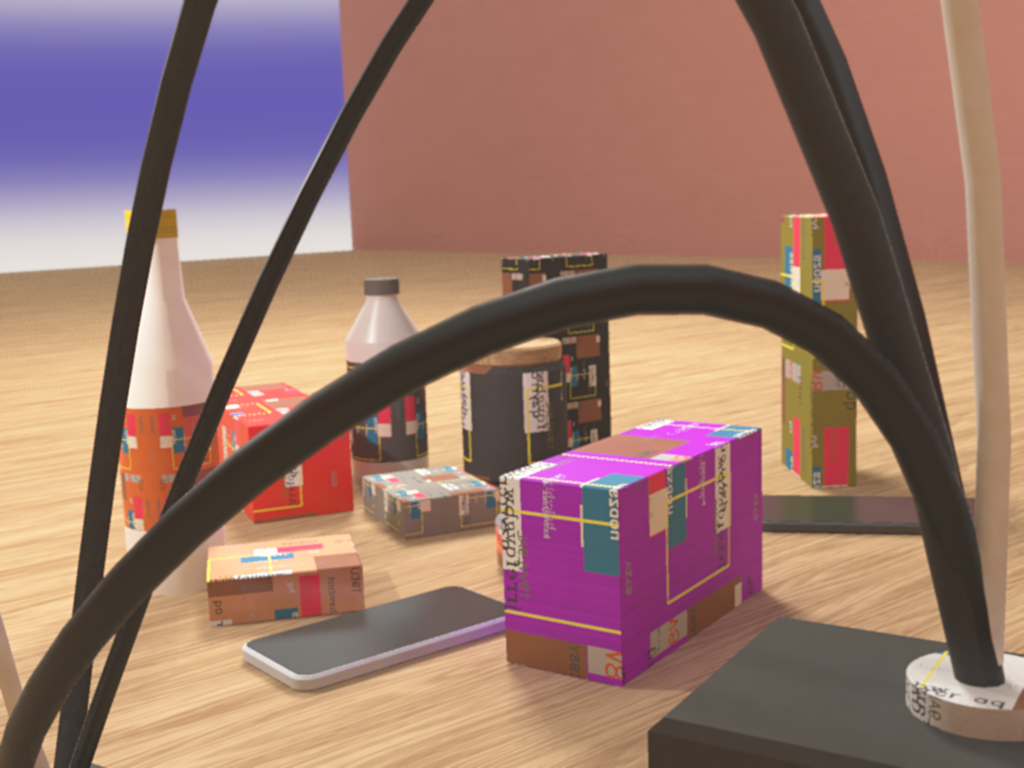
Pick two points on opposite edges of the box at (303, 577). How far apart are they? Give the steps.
Real size ≈ 8.6 cm
Edge pixels: (207, 587), (362, 571)
Apparent size = sqrt((362 - 207)^2 + (587 - 571)^2) = 156 px
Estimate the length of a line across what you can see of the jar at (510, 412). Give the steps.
Real size ≈ 8.6 cm
Edge pixels: (461, 414), (567, 410)
Apparent size = sqrt((567 - 461)^2 + (414 - 410)^2) = 106 px
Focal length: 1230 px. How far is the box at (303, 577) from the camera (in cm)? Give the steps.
Distance = focal length * real size / apparent size = 1230 * 8.6 / 156 = 67.8 cm
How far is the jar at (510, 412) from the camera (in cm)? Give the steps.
Distance = focal length * real size / apparent size = 1230 * 8.6 / 106 = 99.8 cm
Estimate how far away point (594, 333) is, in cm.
109.7
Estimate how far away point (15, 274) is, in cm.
478.5
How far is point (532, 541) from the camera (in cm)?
60.0
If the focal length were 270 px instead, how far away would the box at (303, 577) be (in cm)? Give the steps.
Distance = focal length * real size / apparent size = 270 * 8.6 / 156 = 14.9 cm
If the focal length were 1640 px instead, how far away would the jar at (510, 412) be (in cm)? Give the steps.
Distance = focal length * real size / apparent size = 1640 * 8.6 / 106 = 133.1 cm
